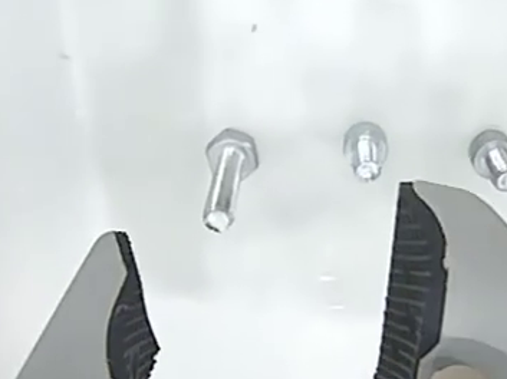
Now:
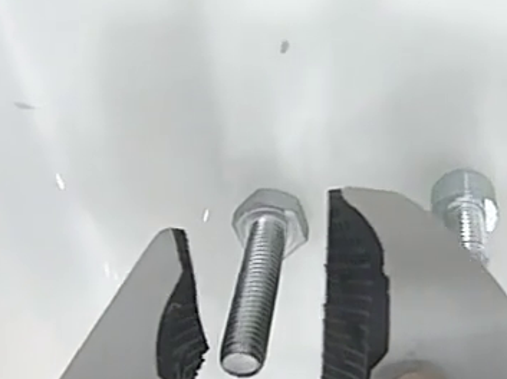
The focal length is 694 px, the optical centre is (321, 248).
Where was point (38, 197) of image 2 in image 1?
[56, 131]
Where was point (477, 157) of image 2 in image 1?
[375, 114]
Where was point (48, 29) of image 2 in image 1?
[91, 4]
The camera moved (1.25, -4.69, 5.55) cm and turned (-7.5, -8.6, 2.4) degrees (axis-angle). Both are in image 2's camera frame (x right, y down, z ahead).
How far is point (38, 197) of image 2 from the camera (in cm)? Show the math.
Match in image 1: (56, 131)
Lens distortion: small
With the camera's turn undone = (56, 131) rotated by (7.5, 8.6, -2.4) degrees = (157, 51)
Shift in y = 51 − 197 = -146 px
Pixels from centre = 51 − 248 = -197 px
Depth = (focal length × move down − pixels from centre × move ahead) ÷ shift = (694 × (-4.69) − (-197) × 5.55) ÷ (-146) = (-3254.86 − (-1093.35)) ÷ (-146) = -2161.51 ÷ (-146) = 14.8 cm
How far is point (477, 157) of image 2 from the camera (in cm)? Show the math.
Match in image 1: (375, 114)
Lens distortion: small
With the camera's turn undone = (375, 114) rotated by (7.5, 8.6, -2.4) degrees = (478, 8)
Shift in y = 8 − 157 = -149 px
Pixels from centre = 8 − 248 = -240 px
Depth = (focal length × move down − pixels from centre × move ahead) ÷ shift = (694 × (-4.69) − (-240) × 5.55) ÷ (-149) = (-3254.86 − (-1332)) ÷ (-149) = -1922.86 ÷ (-149) = 12.9 cm
